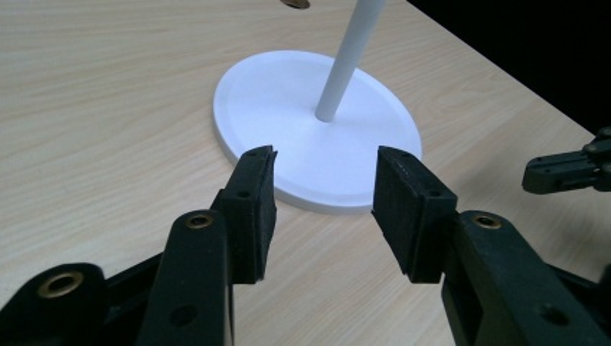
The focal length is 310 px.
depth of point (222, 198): 7.9 centimetres.
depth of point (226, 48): 35.2 centimetres.
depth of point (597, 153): 23.0 centimetres.
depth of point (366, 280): 22.9 centimetres.
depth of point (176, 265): 6.1 centimetres.
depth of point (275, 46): 38.0 centimetres.
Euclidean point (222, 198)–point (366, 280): 17.9 centimetres.
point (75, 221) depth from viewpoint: 20.0 centimetres.
